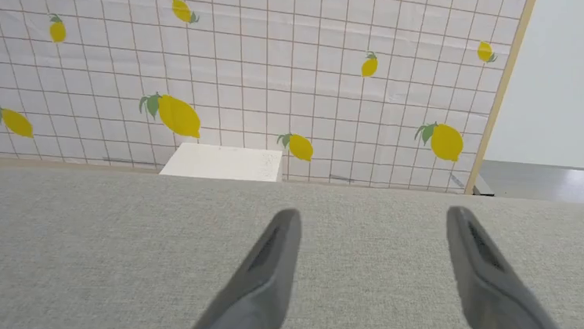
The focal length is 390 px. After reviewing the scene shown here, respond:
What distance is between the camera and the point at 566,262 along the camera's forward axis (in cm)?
27.5

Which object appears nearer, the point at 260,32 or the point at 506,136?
the point at 260,32

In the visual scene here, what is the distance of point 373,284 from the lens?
9.96 inches

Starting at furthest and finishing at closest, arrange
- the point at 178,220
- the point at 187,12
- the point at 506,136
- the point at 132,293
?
the point at 506,136, the point at 187,12, the point at 178,220, the point at 132,293

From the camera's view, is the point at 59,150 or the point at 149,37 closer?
the point at 149,37

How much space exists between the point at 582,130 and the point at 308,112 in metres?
0.82

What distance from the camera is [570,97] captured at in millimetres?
959

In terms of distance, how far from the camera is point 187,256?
0.28 m

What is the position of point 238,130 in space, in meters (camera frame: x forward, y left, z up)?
(0.899, 0.117, 0.076)

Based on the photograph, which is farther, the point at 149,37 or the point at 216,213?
the point at 149,37

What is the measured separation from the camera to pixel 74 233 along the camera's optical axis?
30.7 centimetres

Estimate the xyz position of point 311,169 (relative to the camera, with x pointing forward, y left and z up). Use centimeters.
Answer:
(93.3, -4.7, -1.2)

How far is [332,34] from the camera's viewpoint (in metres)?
0.78

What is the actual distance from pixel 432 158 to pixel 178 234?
0.72 m

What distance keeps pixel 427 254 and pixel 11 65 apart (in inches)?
36.39

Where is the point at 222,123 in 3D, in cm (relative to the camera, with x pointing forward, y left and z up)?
(89.4, 14.9, 9.0)

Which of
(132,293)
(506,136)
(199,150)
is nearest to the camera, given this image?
(132,293)

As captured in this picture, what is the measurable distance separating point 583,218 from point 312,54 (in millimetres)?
591

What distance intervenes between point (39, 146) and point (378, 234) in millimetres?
917

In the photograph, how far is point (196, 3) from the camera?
30.49 inches

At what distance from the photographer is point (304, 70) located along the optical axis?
0.82 meters

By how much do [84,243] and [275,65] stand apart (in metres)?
0.59

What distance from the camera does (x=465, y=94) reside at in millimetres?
809
